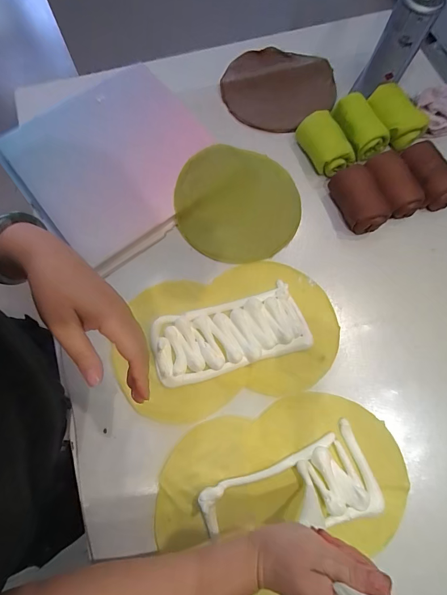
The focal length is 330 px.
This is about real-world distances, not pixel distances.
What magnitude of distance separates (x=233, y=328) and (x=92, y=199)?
32.0cm

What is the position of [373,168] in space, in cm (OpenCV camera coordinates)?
(23.2, -20.0, 50.9)

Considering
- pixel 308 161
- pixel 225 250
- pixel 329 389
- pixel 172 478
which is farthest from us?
pixel 308 161

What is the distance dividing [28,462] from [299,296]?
38.8cm

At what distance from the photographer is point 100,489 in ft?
1.379

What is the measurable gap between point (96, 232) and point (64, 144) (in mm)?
150

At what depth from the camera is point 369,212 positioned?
495 millimetres

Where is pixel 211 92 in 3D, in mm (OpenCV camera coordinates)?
(-23, -392, 629)

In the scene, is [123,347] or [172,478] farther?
[172,478]

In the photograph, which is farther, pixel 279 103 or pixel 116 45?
pixel 116 45

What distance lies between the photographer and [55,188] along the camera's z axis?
1.777ft

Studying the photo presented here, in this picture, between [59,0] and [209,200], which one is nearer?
[209,200]

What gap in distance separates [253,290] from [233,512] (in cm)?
29.8

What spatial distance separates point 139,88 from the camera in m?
0.617

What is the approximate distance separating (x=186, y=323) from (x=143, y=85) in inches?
18.54

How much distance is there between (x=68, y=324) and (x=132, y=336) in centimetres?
5.3

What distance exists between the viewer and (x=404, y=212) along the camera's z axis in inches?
20.61

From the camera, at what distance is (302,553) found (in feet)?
0.940

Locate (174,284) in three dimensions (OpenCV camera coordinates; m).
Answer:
(-0.075, -0.020, 0.504)

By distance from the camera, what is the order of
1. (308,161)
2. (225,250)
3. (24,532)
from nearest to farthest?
(24,532) → (225,250) → (308,161)

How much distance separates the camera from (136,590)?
28.7cm

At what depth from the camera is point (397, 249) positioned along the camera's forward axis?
539 millimetres

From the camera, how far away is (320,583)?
26.8 centimetres
